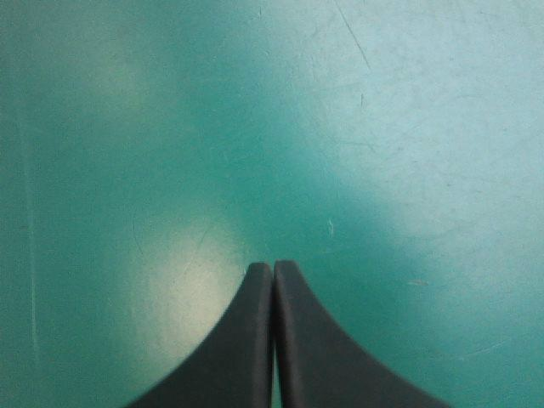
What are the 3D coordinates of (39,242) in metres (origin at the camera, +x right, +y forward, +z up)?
(-0.138, 0.256, -0.036)

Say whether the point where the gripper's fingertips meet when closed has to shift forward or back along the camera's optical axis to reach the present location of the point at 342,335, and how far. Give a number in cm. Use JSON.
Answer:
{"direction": "back", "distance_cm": 4.0}

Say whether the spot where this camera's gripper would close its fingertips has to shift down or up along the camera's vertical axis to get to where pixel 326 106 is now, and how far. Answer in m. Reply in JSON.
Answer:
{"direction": "up", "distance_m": 0.073}

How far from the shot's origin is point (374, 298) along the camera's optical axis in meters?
0.214

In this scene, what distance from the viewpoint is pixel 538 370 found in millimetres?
197

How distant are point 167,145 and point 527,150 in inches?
7.36

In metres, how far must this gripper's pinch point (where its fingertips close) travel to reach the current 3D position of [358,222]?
0.109

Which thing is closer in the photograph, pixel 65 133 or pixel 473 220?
pixel 473 220

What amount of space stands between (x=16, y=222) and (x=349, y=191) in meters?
0.202

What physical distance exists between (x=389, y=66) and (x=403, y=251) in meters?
0.095

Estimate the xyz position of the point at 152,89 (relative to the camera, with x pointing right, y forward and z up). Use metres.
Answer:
(-0.068, 0.247, 0.055)

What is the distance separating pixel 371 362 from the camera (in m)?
0.070

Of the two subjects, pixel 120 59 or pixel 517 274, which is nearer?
pixel 517 274

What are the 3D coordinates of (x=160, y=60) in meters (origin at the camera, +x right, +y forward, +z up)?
(-0.063, 0.247, 0.072)

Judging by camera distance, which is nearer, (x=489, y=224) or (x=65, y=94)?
(x=489, y=224)

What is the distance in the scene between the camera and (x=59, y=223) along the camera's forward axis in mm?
254

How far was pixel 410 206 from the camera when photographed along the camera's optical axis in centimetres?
21.3

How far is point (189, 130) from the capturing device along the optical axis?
0.789ft

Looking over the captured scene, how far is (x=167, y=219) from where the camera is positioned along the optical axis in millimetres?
240

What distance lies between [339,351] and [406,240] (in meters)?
0.151

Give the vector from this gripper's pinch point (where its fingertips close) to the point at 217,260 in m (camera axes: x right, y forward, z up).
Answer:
(-0.030, 0.112, -0.011)

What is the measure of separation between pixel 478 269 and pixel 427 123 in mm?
76

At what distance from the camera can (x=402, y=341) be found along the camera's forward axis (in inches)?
8.28

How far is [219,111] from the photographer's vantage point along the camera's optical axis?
23.7cm

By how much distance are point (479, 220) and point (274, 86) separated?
0.125 meters
